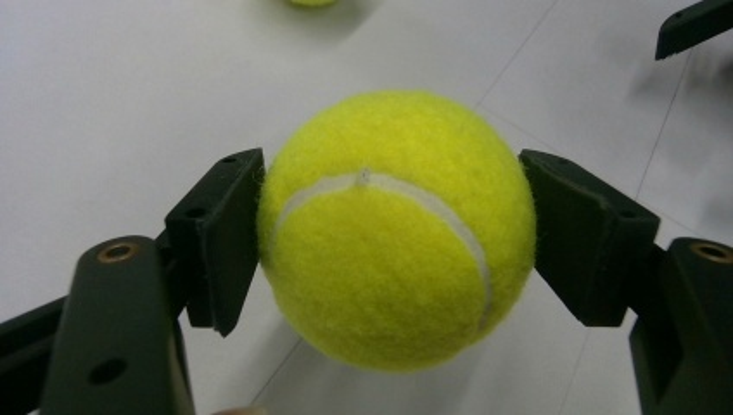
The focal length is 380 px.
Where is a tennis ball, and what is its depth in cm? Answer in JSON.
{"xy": [395, 213], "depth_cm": 7.5}
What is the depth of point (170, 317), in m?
0.060
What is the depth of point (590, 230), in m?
0.082
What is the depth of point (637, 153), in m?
0.203
